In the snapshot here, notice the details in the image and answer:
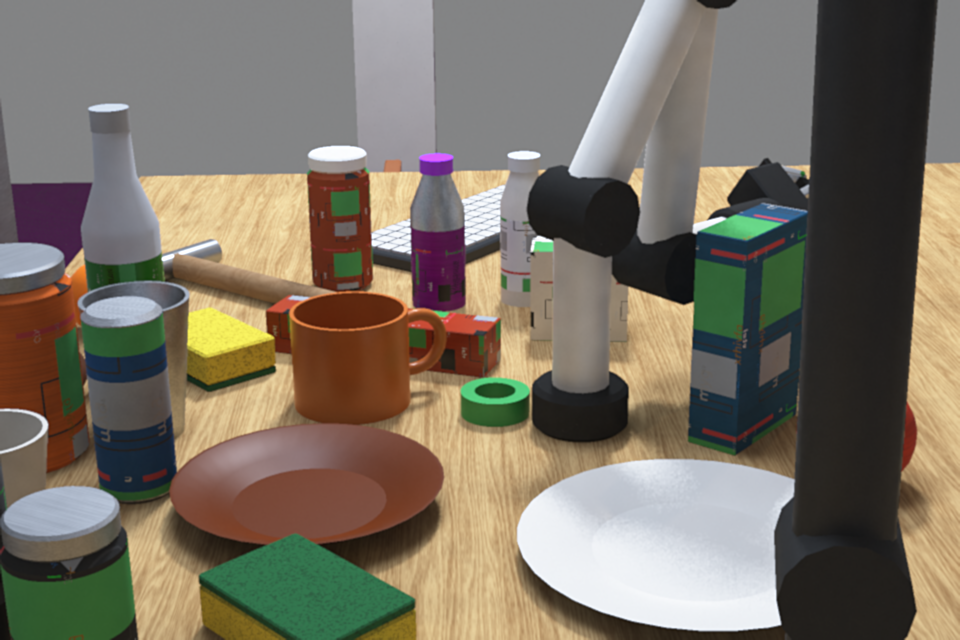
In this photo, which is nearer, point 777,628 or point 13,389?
point 777,628

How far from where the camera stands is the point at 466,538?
911mm

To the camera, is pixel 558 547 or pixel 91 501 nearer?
pixel 91 501

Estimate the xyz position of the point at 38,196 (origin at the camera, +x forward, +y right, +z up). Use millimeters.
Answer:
(5380, -1680, 470)

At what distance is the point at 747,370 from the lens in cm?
100.9

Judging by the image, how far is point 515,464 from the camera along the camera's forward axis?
3.326 feet

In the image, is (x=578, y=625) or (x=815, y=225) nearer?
(x=815, y=225)

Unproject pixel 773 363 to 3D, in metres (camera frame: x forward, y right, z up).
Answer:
(1.040, 0.216, -0.032)

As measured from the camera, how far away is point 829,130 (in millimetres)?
544

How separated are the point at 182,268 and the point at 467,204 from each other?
1.205 feet

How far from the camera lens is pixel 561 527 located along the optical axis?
0.902 m

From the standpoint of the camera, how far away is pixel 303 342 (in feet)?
3.518

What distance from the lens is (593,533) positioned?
0.907m

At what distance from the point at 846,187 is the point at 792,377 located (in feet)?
1.782

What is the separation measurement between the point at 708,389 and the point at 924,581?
0.734 ft

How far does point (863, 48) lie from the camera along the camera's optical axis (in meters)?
0.525

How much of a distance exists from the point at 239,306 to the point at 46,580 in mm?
650

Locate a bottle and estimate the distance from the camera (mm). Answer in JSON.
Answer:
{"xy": [438, 239], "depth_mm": 1256}
